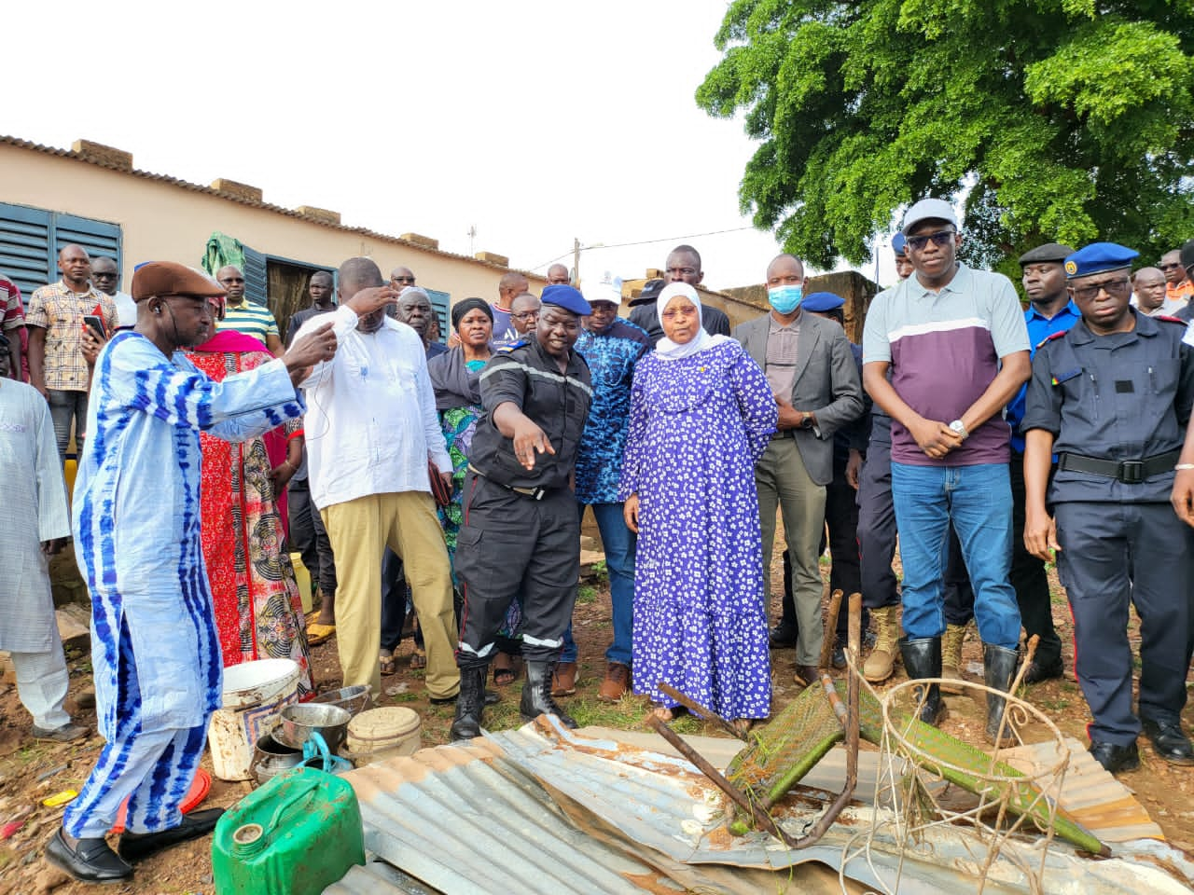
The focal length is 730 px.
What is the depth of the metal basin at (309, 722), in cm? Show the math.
Edges: (272, 732), (346, 735)
Real size ≈ 31.4 cm
Apparent size = √((346 - 272)² + (735 - 732)²) = 74 px
Depth = focal length × real size / apparent size = 730 × 31.4 / 74 = 309.8 cm
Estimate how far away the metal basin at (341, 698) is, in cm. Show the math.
Edges: (310, 701), (372, 693)
Real size ≈ 29.5 cm
Apparent size = √((372 - 310)² + (701 - 693)²) = 63 px
Depth = focal length × real size / apparent size = 730 × 29.5 / 63 = 341.8 cm
